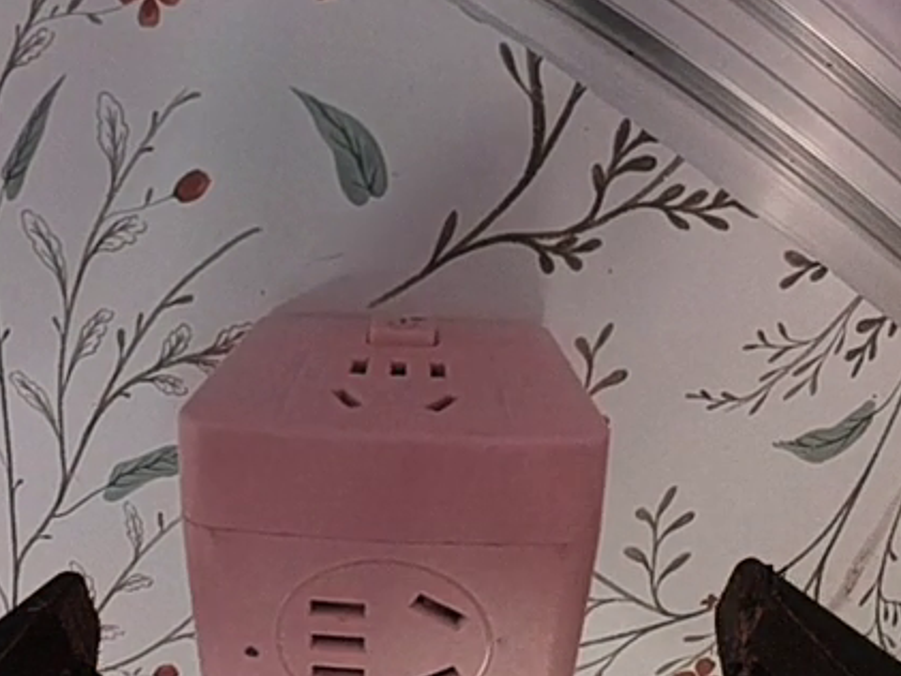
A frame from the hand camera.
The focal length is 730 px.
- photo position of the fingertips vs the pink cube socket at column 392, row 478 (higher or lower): lower
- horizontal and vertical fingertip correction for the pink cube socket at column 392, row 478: left 0cm and up 2cm
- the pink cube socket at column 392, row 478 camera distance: 9cm
